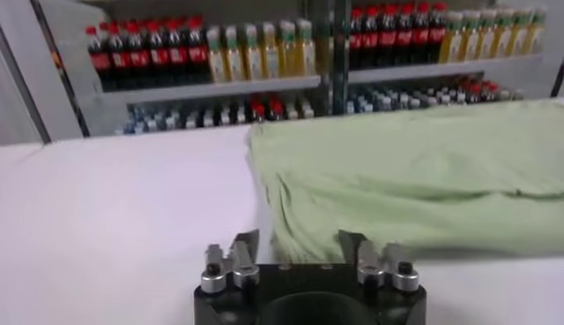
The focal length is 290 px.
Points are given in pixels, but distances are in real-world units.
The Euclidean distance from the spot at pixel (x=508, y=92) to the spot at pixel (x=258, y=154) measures 1.45 m.
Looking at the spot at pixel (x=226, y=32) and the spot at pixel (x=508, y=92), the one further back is the spot at pixel (x=508, y=92).
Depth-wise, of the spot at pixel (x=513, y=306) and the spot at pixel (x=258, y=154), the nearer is the spot at pixel (x=513, y=306).
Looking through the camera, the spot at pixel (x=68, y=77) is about 1.02 m away.
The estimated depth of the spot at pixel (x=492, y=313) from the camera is 0.19 m.
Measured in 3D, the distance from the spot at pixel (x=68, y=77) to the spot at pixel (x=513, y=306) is 1.30 m.
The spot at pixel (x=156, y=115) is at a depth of 1.26 m.
